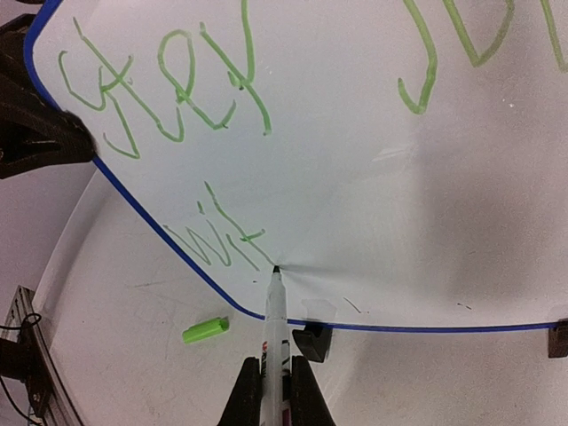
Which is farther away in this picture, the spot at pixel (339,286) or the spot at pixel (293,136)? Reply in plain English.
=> The spot at pixel (339,286) sits farther back.
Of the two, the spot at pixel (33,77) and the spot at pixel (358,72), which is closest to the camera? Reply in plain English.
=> the spot at pixel (358,72)
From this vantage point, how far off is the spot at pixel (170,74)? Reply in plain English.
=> The depth is 3.1 inches.
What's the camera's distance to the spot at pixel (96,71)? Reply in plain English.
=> Its depth is about 3.3 inches.
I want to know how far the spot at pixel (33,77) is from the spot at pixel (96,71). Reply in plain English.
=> Approximately 1.7 inches.
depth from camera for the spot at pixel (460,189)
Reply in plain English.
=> Its depth is about 3.1 inches.
